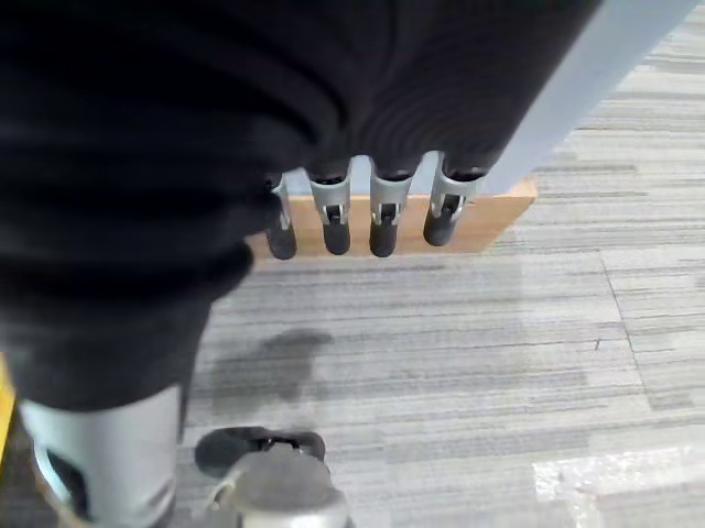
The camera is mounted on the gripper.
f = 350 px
Input: What's the camera depth reading for the spot at (x=508, y=443)?
Output: About 0.557m
Input: What's the straight distance from the spot at (x=528, y=405) over to the spot at (x=331, y=321)?
Output: About 0.353m
Input: how far between the spot at (x=508, y=443) and the spot at (x=635, y=371)
Output: About 0.260m
Input: At what distance from the camera does the spot at (x=331, y=321) appear?
Output: About 0.596m
Input: How far is the spot at (x=153, y=339) located from the spot at (x=502, y=433)?
Output: About 0.625m
Input: From this vantage point, how far off is the spot at (x=635, y=371)?
Output: About 0.591m
